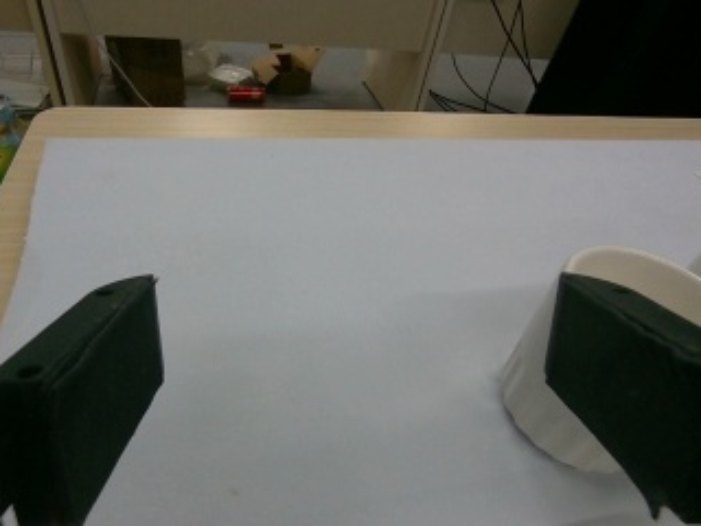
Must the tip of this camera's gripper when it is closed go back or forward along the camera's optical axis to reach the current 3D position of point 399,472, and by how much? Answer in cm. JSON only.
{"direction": "forward", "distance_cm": 6.9}

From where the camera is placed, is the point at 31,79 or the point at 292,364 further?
the point at 31,79

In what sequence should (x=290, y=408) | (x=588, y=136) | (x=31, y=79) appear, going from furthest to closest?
(x=31, y=79)
(x=588, y=136)
(x=290, y=408)

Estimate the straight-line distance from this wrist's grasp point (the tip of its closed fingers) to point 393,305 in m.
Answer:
0.137

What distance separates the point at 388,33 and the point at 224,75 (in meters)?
0.776

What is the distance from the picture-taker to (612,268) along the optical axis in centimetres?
19.4

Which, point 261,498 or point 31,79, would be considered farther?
point 31,79

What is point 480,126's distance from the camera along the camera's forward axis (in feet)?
1.505

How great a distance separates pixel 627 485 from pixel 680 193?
0.928 feet

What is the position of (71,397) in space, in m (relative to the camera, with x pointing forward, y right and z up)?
(0.062, -0.038, -0.018)

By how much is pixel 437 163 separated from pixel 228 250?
0.184 metres

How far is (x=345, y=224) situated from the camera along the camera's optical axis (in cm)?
29.2

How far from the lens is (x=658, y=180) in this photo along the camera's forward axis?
1.315 feet

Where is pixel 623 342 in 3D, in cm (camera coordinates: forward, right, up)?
(8.3, 4.6, -1.4)

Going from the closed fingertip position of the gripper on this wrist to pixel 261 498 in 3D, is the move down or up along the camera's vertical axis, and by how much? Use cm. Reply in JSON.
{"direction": "down", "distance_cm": 7.6}

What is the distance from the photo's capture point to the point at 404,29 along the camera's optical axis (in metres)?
1.592

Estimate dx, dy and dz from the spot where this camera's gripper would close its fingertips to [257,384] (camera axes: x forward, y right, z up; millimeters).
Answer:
(86, -41, -44)

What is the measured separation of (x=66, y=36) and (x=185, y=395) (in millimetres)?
1599

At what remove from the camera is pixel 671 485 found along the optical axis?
7.4cm

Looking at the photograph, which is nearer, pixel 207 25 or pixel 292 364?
pixel 292 364

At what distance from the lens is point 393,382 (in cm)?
21.3

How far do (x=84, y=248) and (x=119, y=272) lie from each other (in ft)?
0.093

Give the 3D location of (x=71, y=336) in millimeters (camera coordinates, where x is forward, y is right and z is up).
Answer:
(69, -42, -11)

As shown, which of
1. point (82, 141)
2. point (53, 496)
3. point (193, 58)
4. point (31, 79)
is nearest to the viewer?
point (53, 496)

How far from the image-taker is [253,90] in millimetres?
1920

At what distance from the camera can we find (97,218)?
0.857ft

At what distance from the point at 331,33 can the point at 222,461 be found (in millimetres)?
1591
